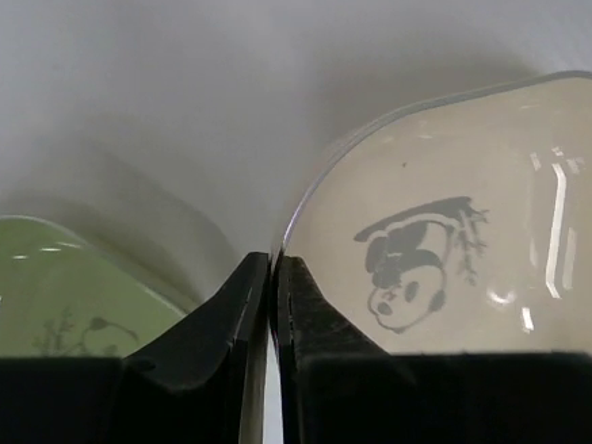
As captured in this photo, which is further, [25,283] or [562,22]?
[25,283]

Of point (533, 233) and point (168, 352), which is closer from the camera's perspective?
point (168, 352)

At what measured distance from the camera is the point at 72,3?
0.761ft

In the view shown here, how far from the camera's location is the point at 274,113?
0.23 meters

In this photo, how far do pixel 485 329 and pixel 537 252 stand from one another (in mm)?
37

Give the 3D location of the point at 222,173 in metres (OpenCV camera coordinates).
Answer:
(-0.033, -0.022, 0.238)

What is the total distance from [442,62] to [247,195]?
0.10m

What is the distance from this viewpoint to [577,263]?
20.9cm

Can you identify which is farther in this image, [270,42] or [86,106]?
[86,106]

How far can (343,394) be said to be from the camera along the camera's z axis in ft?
0.11

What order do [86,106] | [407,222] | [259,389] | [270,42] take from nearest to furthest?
[259,389] → [407,222] → [270,42] → [86,106]

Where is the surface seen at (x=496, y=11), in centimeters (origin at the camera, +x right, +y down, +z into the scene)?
(7.8, -8.2, 20.4)

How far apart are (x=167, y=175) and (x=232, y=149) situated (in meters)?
0.03

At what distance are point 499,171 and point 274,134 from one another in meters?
0.09

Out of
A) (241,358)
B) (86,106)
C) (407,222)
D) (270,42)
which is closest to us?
(241,358)

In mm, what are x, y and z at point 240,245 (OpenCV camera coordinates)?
(-26, 11, 245)

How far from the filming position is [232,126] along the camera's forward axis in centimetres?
23.3

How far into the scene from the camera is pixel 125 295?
0.26m

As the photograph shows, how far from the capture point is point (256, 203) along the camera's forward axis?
0.785ft

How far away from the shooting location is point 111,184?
24.9 centimetres

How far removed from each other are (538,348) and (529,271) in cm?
3.6

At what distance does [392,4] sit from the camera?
21.0 centimetres
